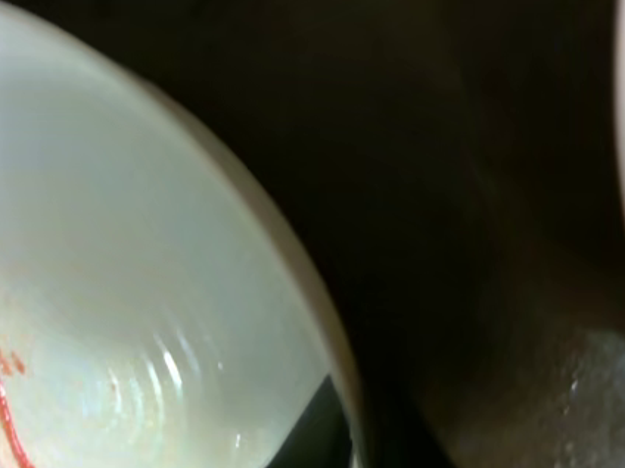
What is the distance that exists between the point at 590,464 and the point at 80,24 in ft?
0.460

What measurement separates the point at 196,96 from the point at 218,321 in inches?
2.00

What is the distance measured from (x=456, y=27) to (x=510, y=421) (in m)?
0.075

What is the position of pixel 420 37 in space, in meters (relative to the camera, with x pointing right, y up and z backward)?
(0.019, 0.034, -0.080)

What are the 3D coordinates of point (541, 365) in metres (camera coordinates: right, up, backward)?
(0.043, -0.025, -0.086)

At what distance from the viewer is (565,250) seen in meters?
0.079

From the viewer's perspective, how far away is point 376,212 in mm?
92

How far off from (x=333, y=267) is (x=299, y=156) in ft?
0.076

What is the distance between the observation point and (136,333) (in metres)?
0.128

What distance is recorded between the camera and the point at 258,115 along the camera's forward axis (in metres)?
0.097

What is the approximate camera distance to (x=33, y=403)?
0.154 m

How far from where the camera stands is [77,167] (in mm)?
120

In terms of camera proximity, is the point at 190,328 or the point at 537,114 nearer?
the point at 537,114

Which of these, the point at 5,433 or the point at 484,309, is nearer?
the point at 484,309

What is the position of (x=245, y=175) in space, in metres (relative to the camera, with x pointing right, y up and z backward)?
(-0.013, 0.012, -0.100)

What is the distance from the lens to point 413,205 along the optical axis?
0.289 ft

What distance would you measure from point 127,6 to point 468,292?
0.092 metres

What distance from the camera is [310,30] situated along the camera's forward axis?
0.289ft

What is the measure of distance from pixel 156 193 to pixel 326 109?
4.5 cm

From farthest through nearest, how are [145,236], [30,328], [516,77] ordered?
[30,328] → [145,236] → [516,77]

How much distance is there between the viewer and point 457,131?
81 mm

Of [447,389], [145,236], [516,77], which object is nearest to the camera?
[516,77]

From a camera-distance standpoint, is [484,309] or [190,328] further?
[190,328]
